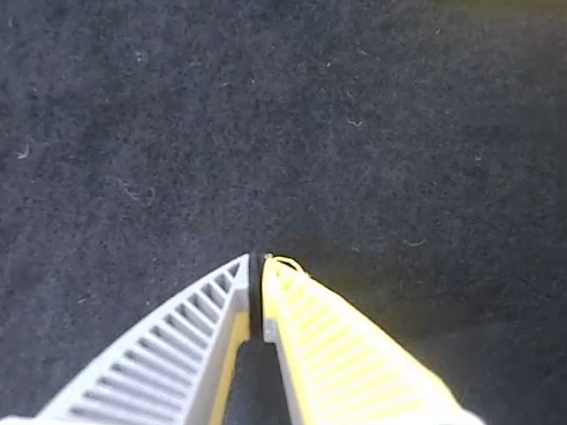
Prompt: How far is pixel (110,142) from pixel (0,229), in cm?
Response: 3.6 centimeters

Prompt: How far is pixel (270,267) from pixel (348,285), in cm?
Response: 2.3 centimeters

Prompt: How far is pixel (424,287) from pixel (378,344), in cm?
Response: 4.5 centimeters

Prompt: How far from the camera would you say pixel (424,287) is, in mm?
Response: 137 millimeters

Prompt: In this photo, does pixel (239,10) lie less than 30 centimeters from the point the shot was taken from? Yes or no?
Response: yes

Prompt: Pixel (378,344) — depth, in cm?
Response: 9.6 centimeters

